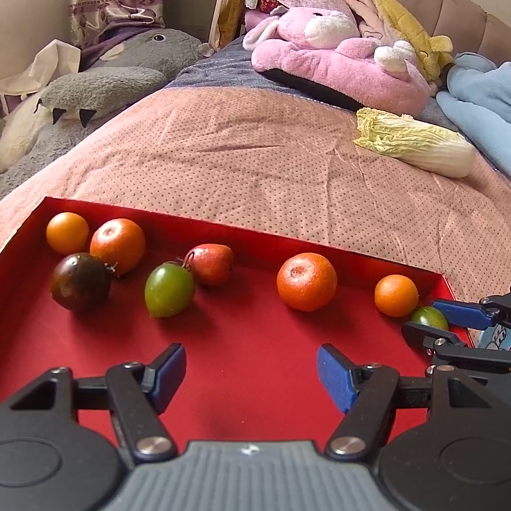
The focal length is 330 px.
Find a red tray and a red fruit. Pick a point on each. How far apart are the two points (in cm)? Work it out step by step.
Red tray: pixel (250, 384), depth: about 18.9 cm
Red fruit: pixel (210, 262), depth: about 21.4 cm
Gap across the image: about 7.8 cm
Depth gap = 21.4 - 18.9 = 2.5 cm
Straight-line distance = sqrt(gap across the image^2 + depth gap^2) = sqrt(7.8^2 + 2.5^2) = 8.2 cm
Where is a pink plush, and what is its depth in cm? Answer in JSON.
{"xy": [317, 45], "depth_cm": 53.4}
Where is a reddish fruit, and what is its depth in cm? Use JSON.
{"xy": [119, 240], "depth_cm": 20.3}
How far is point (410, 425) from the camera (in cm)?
17.8
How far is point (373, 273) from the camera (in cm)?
25.3
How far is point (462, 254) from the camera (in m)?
0.335
